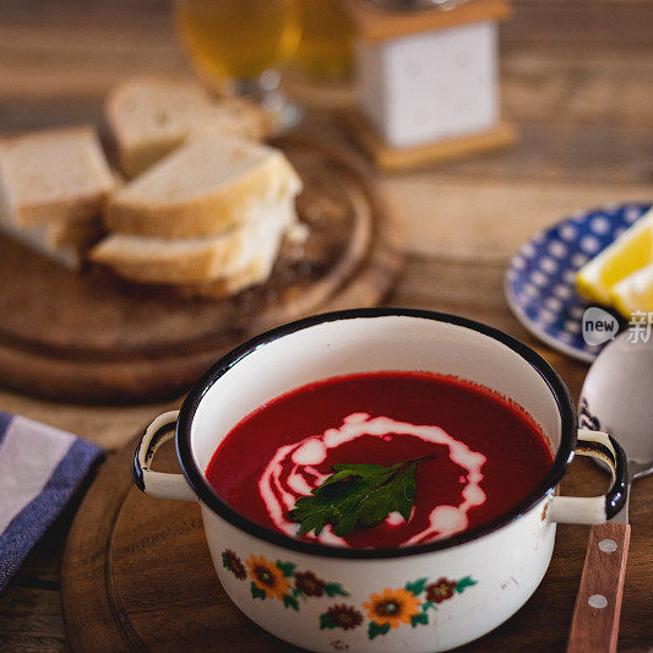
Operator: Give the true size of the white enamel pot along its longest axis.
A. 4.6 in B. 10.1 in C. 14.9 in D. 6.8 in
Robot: D.
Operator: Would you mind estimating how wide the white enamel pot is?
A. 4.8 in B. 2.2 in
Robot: A.
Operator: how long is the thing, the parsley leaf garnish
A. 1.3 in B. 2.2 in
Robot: B.
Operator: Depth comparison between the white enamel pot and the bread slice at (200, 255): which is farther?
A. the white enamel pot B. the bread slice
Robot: B.
